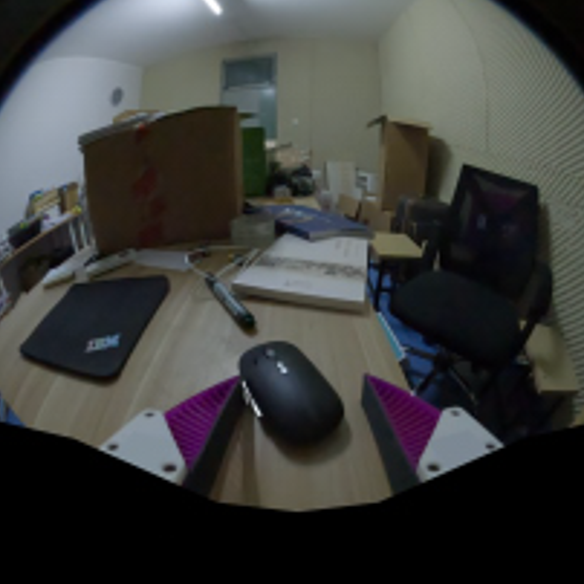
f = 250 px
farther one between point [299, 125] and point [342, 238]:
point [299, 125]
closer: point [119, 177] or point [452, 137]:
point [119, 177]
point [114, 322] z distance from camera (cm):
27.3
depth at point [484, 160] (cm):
106.5
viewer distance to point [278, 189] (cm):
94.0
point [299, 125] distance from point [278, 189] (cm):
287.4
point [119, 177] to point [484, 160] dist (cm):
182.2
